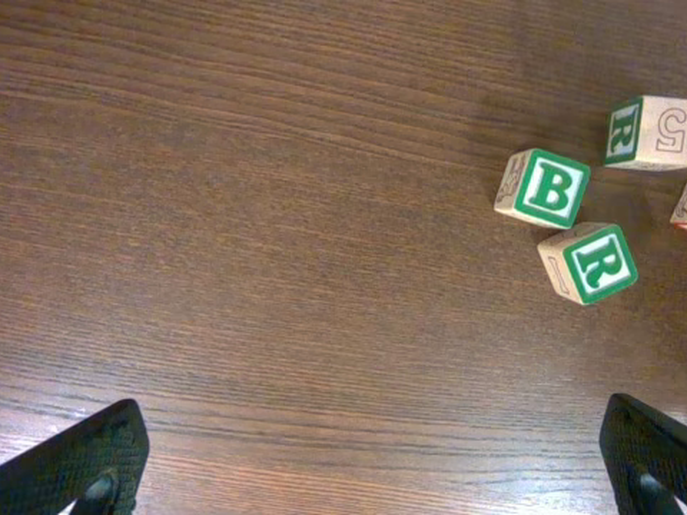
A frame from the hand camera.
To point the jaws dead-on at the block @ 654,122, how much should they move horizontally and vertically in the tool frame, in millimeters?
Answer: 127 mm to the right; 36 mm up
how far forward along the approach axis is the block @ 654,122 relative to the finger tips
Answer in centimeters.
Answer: 14.6 cm
